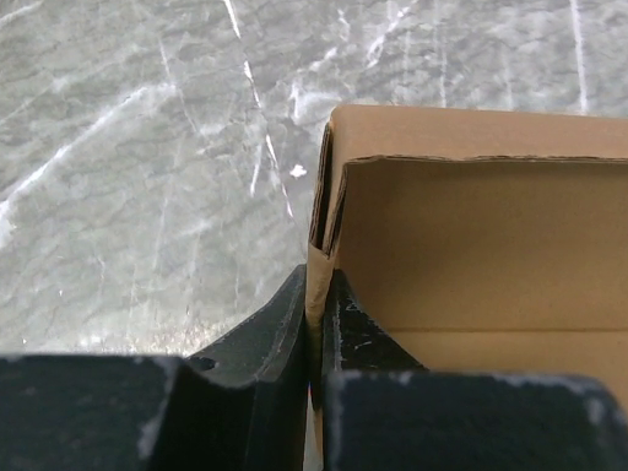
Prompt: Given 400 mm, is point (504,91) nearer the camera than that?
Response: Yes.

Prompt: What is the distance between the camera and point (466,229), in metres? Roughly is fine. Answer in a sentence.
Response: In camera coordinates, point (466,229) has a depth of 0.16 m.

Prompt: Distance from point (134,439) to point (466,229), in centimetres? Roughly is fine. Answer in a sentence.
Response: The segment joining point (466,229) and point (134,439) has a length of 15 cm.

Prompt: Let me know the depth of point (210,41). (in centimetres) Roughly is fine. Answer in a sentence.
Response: Point (210,41) is at a depth of 23 cm.

